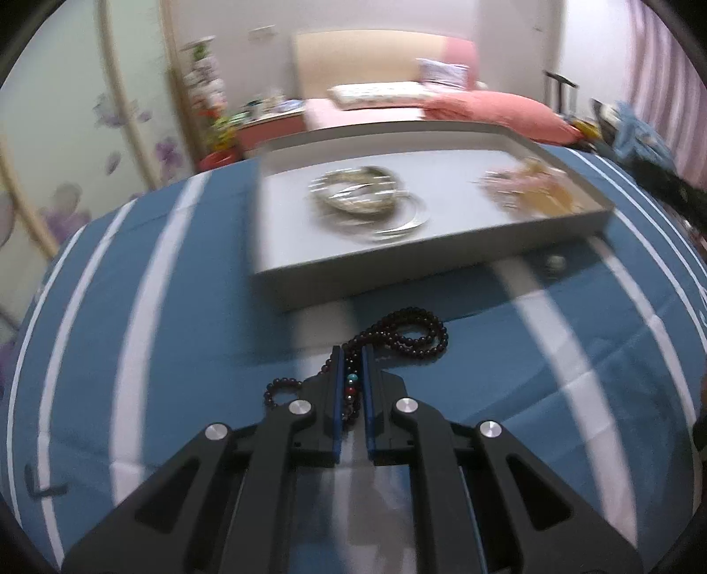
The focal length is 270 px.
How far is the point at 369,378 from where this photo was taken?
0.10 metres

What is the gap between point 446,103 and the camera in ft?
3.36

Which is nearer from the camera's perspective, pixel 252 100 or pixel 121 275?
pixel 121 275

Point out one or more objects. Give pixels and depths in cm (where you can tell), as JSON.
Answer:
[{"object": "dark bead strand", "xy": [400, 333]}, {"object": "tray", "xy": [397, 277], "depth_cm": 14.8}, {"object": "striped bedspread", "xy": [176, 331], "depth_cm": 14.3}]

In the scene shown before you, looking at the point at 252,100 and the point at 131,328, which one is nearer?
the point at 131,328

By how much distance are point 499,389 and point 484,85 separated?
8.496 feet

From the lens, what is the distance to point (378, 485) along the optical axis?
90mm

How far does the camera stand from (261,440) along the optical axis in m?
0.06

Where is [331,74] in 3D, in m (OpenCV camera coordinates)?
(-0.155, -1.525, 1.497)

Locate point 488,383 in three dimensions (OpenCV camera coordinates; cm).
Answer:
(6.6, 4.7, 11.5)

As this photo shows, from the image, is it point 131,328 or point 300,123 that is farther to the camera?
point 300,123

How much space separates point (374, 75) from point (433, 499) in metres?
2.21

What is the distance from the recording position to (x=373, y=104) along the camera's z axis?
4.543 feet

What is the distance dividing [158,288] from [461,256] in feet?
0.69

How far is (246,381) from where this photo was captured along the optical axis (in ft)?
0.40

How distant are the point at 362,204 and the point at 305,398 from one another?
5.77 inches

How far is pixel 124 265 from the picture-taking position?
190 mm

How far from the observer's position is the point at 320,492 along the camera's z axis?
0.291 feet
